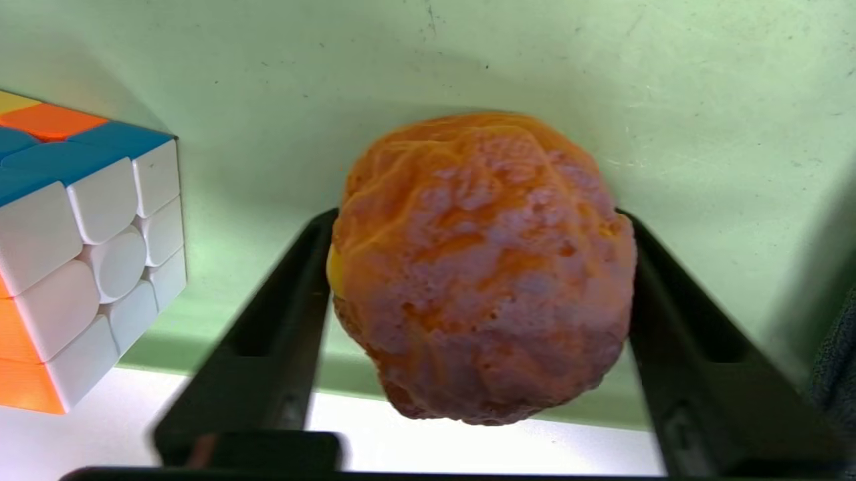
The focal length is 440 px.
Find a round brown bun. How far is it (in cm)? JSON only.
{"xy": [482, 267], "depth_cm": 7.2}
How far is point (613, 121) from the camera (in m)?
0.107
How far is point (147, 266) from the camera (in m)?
0.125
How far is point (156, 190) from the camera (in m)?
0.118
